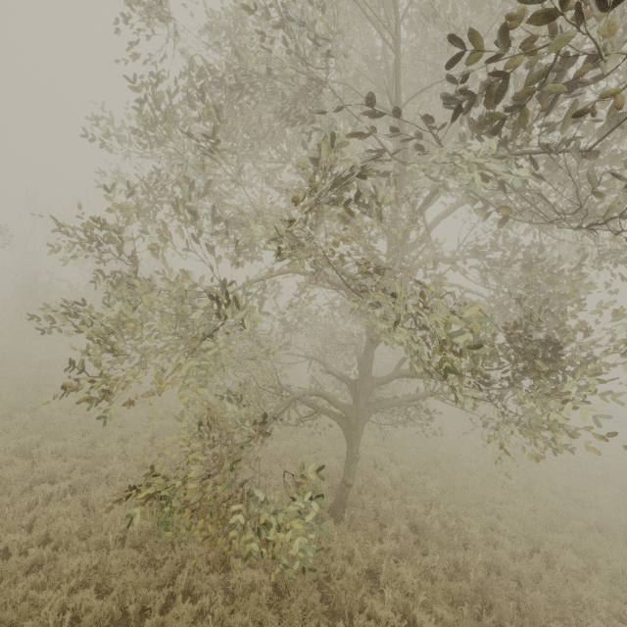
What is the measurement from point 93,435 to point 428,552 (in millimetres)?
10706

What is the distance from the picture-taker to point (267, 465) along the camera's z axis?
36.7 ft

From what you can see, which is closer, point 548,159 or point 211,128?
point 211,128

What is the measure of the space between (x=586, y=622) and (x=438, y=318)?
377 inches

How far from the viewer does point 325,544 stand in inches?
299

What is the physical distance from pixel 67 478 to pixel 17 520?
198cm

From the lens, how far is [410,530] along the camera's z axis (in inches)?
372

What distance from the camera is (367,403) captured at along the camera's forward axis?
8844mm

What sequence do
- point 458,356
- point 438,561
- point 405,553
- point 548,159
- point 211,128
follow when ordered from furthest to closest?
point 405,553 > point 438,561 > point 548,159 > point 211,128 > point 458,356

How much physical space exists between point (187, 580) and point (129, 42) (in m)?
9.67

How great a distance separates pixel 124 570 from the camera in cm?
634

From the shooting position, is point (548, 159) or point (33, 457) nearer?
point (548, 159)

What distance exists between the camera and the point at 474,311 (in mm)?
3402

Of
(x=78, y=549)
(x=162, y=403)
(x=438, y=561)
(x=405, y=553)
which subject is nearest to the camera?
(x=78, y=549)

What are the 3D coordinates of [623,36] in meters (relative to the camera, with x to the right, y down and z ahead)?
(4.10, -3.66, 4.15)

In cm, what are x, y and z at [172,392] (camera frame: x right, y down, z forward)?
(-676, 379, 1507)

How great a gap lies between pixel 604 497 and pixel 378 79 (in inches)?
692

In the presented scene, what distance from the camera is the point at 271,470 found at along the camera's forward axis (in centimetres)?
1104

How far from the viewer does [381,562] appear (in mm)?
7863

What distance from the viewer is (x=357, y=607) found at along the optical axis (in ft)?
21.2

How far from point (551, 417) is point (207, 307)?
6.04 meters

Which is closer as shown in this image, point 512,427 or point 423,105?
point 512,427
